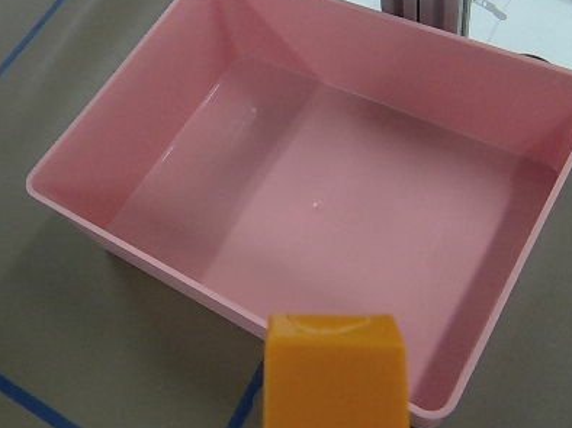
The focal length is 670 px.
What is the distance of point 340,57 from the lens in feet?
1.805

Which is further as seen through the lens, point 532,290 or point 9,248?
point 9,248

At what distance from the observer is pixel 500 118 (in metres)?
0.501

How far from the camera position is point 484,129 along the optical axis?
0.522 metres

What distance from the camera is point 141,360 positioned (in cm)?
50.3

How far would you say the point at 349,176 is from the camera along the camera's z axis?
1.776ft

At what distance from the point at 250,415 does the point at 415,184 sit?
214 mm

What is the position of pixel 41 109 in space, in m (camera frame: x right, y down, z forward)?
(-0.235, -0.101, 0.642)

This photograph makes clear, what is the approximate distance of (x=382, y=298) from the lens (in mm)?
489

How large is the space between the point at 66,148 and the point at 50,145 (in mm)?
141

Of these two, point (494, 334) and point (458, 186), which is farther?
point (458, 186)

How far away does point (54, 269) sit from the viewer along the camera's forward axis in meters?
0.554

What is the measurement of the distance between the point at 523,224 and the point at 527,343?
0.291ft

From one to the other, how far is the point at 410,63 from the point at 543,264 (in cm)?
17.7

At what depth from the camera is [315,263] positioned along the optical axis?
51.0cm

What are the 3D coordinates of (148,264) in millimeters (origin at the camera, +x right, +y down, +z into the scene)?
(-90, 33, 442)

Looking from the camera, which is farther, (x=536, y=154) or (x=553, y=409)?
(x=536, y=154)

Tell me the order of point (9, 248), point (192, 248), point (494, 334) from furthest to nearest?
point (9, 248) → point (192, 248) → point (494, 334)

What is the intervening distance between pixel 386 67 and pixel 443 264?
0.161 m

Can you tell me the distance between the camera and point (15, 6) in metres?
0.720

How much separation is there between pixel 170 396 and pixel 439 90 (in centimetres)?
30.4

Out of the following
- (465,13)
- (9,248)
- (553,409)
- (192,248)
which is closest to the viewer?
(553,409)

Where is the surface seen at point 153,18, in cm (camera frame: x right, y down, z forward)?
(-13.4, -19.8, 67.2)
